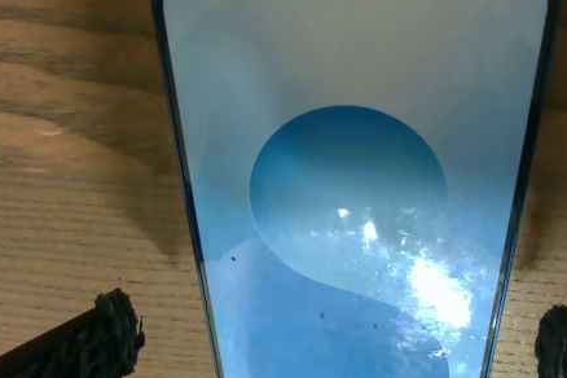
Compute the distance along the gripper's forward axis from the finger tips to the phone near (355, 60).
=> 0.012 meters from the fingertips.
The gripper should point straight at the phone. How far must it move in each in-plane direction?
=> 0.004 meters right and 0.058 meters up, then it's aligned.
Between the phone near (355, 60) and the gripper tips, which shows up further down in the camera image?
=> The gripper tips are further down in the camera image.
